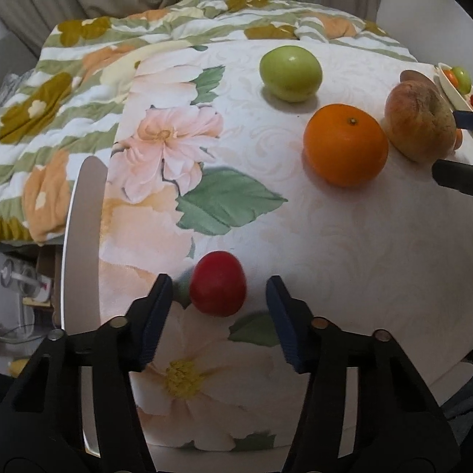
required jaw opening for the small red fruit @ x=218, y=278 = 2.9 centimetres
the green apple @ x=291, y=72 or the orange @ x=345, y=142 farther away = the green apple
